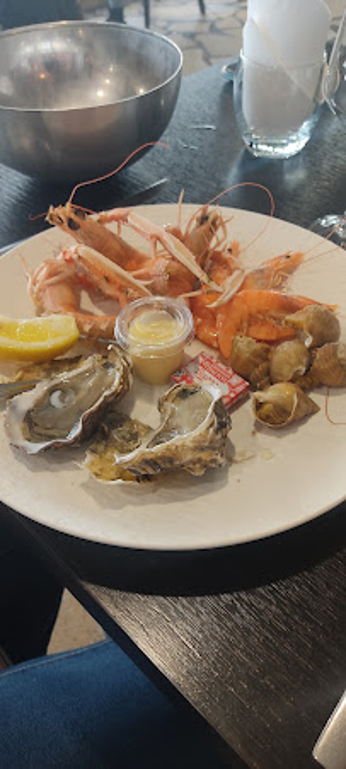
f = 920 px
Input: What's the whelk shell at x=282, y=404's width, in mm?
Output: 28
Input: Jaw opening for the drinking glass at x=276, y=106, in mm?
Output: 83
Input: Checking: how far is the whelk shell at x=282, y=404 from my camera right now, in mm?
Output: 610
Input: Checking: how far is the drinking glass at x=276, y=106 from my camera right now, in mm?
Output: 818
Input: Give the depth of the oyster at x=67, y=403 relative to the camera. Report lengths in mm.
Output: 628
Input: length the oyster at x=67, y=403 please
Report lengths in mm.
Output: 95
